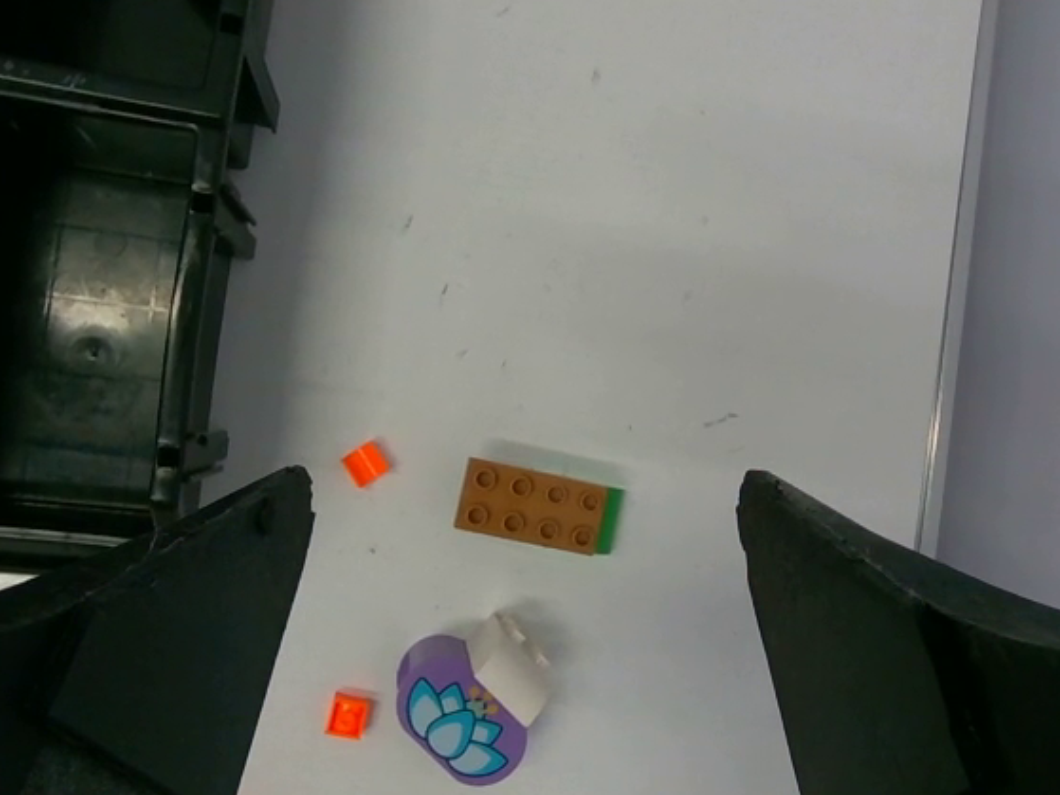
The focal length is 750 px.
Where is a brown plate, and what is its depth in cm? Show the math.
Pixel: (537, 505)
Edges: (532, 542), (546, 474)
Apparent size = √((546 − 532)² + (542 − 474)²) = 69 px
Real size ≈ 3.1 cm
Depth = focal length × real size / apparent size = 750 × 3.1 / 69 = 33.7 cm
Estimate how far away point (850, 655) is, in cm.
9.3
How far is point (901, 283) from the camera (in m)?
0.400
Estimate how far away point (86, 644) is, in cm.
7.9
